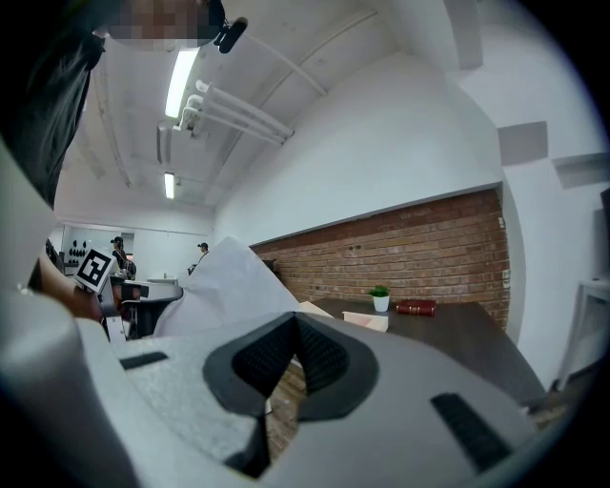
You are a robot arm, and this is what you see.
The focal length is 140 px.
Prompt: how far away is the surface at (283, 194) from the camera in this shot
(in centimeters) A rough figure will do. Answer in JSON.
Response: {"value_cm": 169}

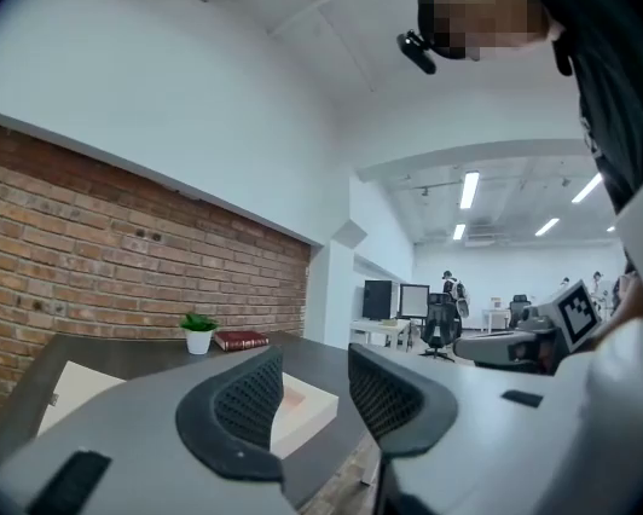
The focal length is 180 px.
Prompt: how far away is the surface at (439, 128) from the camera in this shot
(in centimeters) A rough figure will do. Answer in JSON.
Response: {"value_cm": 113}

